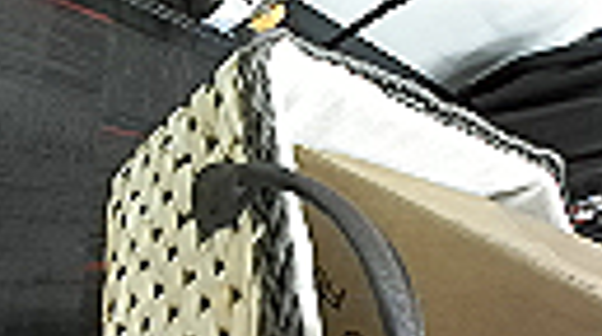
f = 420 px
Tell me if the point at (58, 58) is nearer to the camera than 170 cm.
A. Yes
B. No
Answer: A. Yes
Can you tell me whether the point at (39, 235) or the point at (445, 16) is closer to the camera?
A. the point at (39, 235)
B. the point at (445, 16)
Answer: A. the point at (39, 235)
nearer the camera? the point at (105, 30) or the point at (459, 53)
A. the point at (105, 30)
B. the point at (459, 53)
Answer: A. the point at (105, 30)
